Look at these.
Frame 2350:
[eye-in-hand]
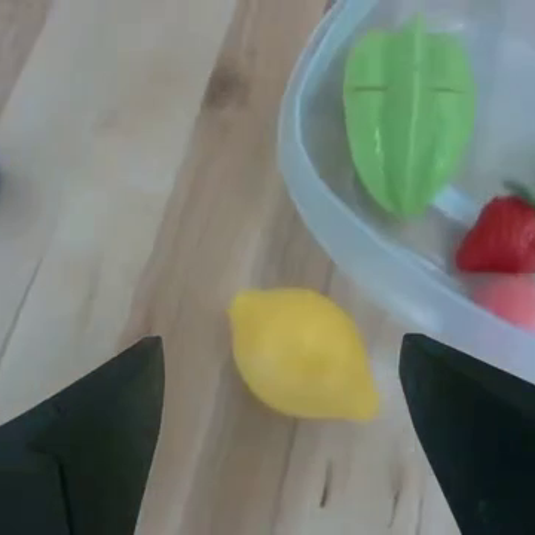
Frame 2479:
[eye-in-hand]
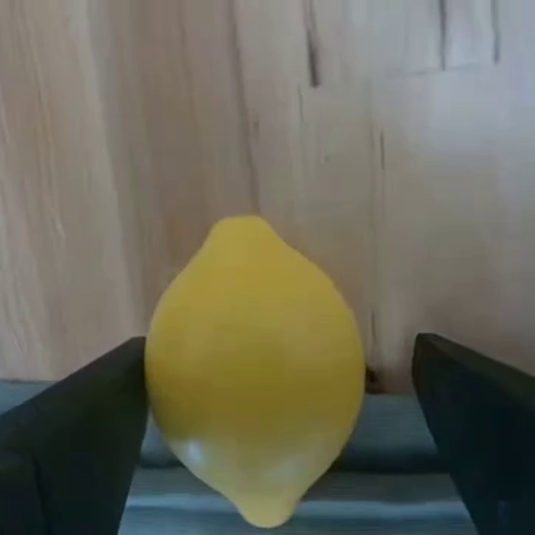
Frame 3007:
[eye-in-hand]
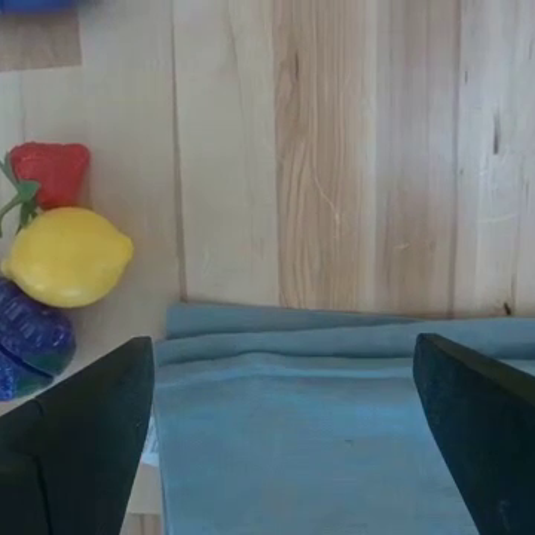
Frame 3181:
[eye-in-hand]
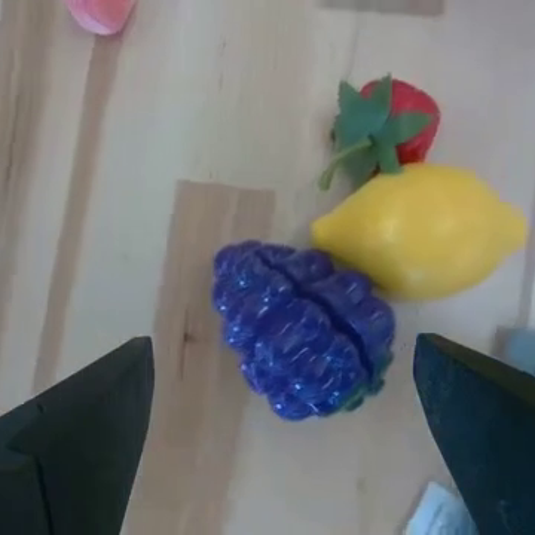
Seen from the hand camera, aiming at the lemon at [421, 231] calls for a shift up.
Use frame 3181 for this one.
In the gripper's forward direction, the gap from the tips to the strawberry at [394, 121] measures 5.9cm.
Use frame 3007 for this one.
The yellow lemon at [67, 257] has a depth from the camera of 19.7cm.
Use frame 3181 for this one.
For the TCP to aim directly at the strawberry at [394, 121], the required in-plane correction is 3.7cm to the right and 4.7cm up.
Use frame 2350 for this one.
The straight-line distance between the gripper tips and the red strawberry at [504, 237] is 11.6cm.
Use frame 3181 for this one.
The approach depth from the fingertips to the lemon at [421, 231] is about 3.8cm.
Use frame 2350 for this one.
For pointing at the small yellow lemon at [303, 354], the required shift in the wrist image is down.
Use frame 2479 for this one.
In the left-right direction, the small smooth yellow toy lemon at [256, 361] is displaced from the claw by 0.7cm to the left.
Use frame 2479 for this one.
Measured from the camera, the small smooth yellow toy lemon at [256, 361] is 8.7cm away.
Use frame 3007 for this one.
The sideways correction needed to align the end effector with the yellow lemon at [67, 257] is 8.1cm to the left.
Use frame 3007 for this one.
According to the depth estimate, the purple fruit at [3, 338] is 19.9cm from the camera.
